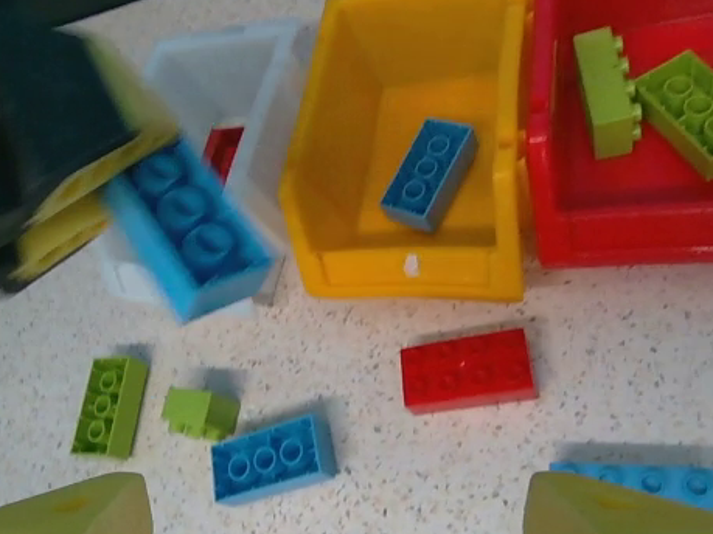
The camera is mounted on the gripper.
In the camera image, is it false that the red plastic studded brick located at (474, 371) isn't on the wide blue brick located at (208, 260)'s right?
Yes.

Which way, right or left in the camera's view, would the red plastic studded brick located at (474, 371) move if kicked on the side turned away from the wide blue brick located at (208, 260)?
Left.

